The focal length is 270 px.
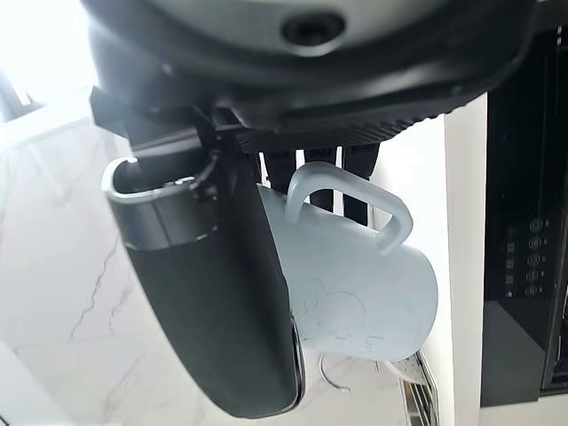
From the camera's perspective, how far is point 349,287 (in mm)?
123

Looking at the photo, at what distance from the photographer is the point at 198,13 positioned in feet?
0.131

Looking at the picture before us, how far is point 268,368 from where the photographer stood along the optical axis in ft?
0.277

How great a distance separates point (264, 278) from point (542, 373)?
54.9 cm

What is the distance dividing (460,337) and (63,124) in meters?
1.039

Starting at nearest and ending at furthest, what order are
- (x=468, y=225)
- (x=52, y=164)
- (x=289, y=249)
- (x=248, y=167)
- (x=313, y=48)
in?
(x=313, y=48) → (x=248, y=167) → (x=289, y=249) → (x=468, y=225) → (x=52, y=164)

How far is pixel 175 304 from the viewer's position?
0.067 m

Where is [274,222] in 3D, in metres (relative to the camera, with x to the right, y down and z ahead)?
(-0.004, 0.001, 0.112)

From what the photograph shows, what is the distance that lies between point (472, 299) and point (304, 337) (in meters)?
0.304

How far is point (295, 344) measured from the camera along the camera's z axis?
0.096 metres

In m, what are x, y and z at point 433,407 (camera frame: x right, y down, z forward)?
(0.285, 0.355, 0.504)

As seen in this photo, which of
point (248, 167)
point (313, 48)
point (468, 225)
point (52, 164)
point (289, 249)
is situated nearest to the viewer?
point (313, 48)

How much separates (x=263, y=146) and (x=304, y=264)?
5.1 centimetres

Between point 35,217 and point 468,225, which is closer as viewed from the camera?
point 468,225

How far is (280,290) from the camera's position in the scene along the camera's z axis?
0.263 feet

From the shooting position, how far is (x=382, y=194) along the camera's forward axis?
114 millimetres

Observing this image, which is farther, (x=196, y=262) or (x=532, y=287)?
(x=532, y=287)

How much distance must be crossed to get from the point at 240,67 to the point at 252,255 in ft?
0.137

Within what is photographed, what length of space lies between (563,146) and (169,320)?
0.394 meters

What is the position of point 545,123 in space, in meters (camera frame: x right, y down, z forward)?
(0.264, -0.098, 0.266)

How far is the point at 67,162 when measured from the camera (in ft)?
2.605

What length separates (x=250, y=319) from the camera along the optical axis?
0.073m

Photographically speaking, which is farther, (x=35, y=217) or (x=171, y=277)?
(x=35, y=217)
